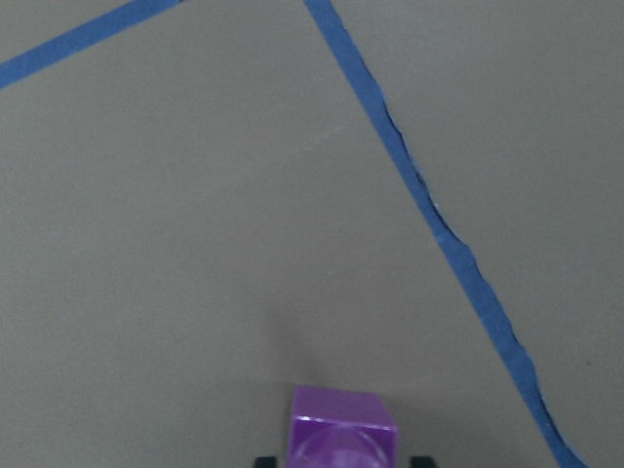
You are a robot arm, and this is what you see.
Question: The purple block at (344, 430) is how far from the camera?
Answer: That's 5.8 in.

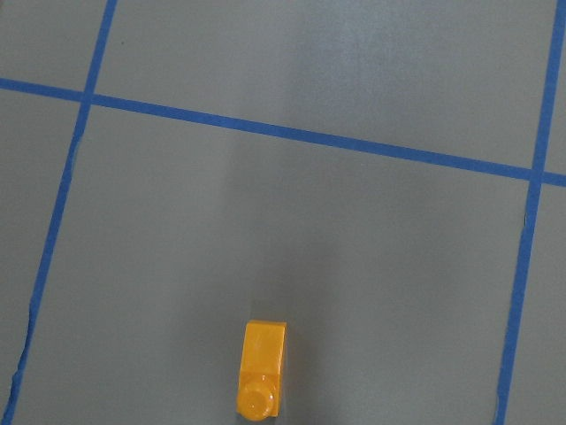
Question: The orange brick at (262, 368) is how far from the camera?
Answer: That's 12.3 in.

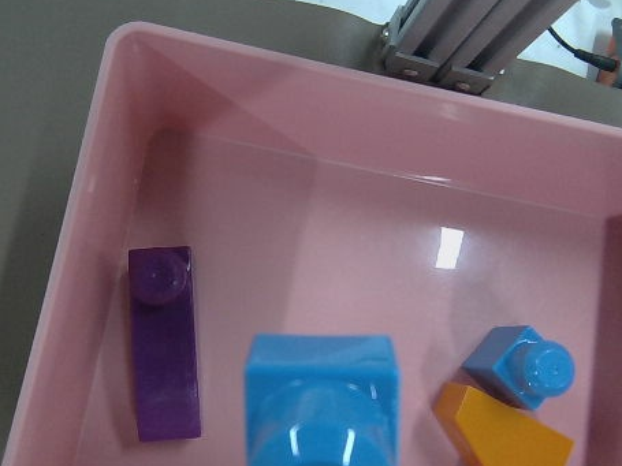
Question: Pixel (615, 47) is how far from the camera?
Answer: That's 20.5 in.

